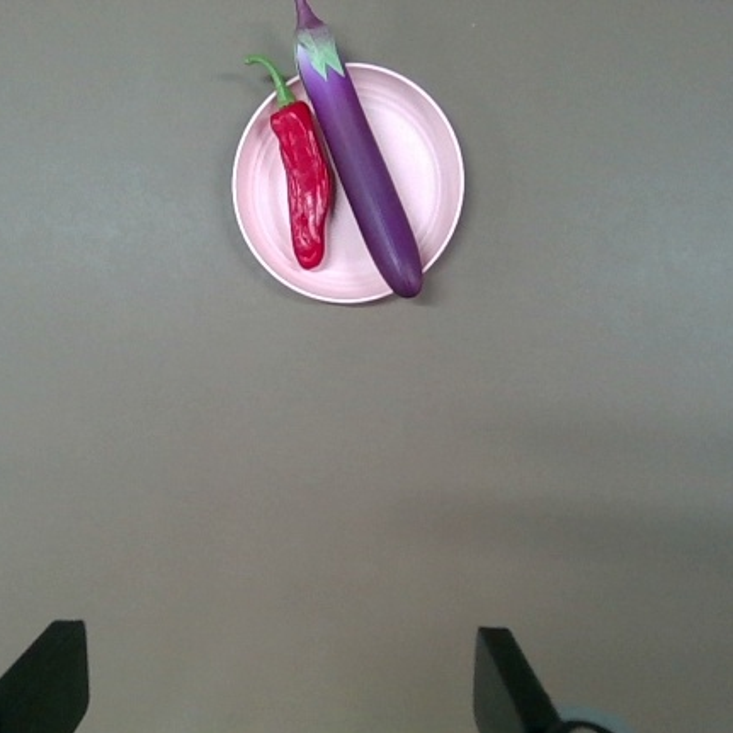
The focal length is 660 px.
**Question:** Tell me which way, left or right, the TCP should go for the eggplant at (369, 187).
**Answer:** Right.

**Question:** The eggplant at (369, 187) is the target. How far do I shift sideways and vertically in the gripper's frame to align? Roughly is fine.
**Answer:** Right 0.05 meters, up 0.21 meters.

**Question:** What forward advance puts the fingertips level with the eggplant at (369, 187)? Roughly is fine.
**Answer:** 0.39 meters.

